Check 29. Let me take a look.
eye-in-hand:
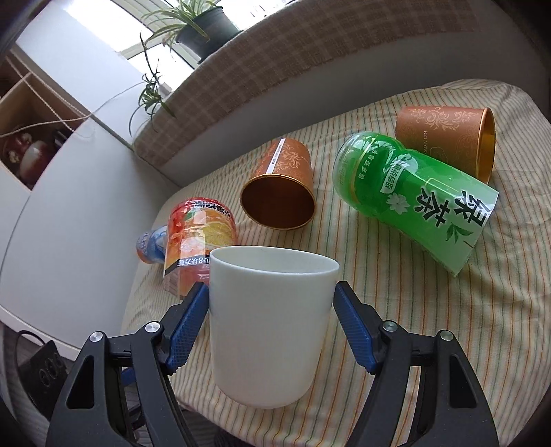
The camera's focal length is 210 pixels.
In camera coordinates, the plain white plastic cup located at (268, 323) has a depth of 87 mm.
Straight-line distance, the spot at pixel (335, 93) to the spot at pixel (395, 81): 122 mm.
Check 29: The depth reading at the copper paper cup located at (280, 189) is 222 mm.
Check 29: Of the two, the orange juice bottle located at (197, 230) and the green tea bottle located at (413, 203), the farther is the orange juice bottle.
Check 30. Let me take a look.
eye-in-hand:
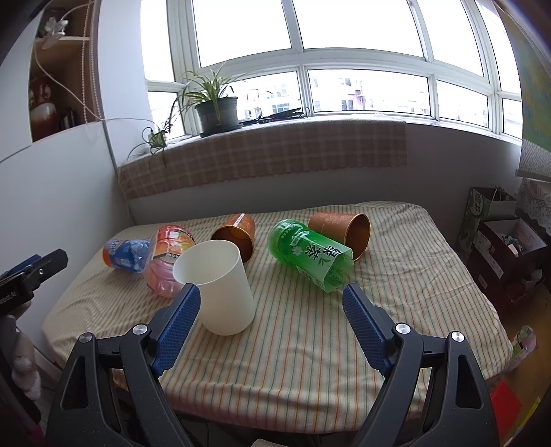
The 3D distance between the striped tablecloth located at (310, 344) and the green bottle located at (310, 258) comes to 105 mm.
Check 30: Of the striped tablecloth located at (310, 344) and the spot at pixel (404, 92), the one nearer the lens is the striped tablecloth located at (310, 344).
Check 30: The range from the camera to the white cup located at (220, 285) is 187 mm.
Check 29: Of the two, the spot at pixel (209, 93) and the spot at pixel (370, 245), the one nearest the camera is the spot at pixel (370, 245).
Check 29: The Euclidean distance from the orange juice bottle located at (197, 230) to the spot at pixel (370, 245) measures 158 mm.
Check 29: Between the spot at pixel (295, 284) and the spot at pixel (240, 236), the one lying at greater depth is the spot at pixel (240, 236).
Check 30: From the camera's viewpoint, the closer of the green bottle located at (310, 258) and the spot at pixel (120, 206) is the green bottle located at (310, 258).
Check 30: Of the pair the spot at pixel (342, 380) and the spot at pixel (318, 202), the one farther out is the spot at pixel (318, 202).
